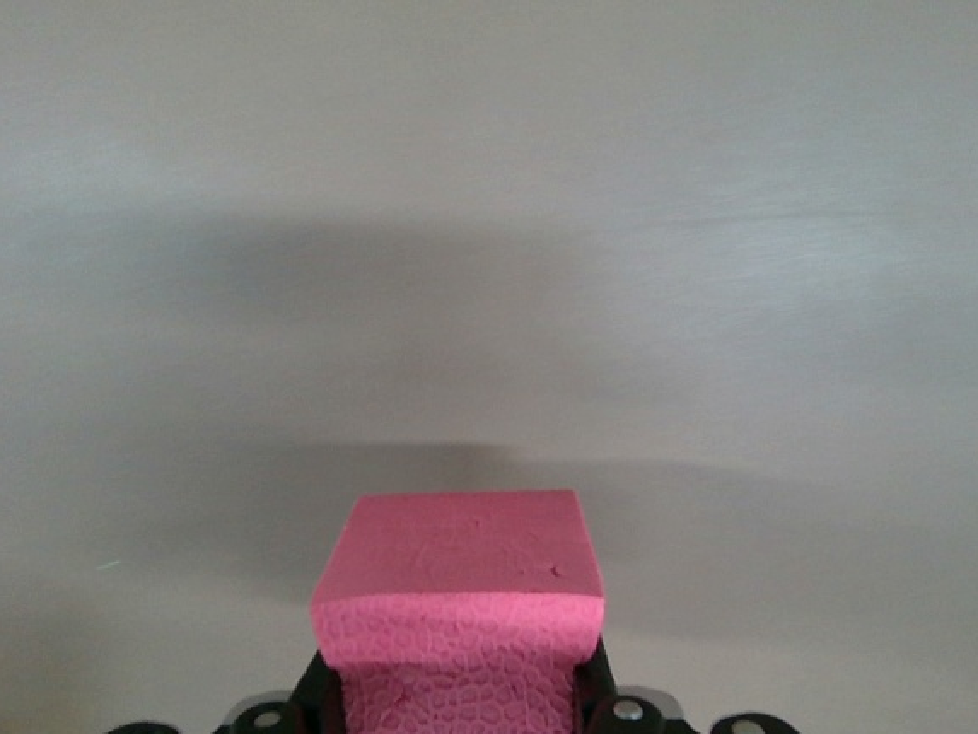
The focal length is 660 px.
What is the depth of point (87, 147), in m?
0.223
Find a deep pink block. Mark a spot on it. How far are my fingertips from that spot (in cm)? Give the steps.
Where the fingertips would meet: at (464, 652), depth ~ 16.4 cm
Deep pink block: at (456, 610), depth ~ 12.9 cm
Forward = object depth - fingertip depth = 12.9 - 16.4 = -3.5 cm
Right of the fingertips ~ 0.1 cm
Down from the fingertips ~ -2.1 cm
Distance = sqrt(forward**2 + right**2 + down**2) = sqrt((-3.5)**2 + 0.1**2 + (-2.1)**2) = 4.1 cm
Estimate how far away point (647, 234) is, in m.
0.222
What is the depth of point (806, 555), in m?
0.244
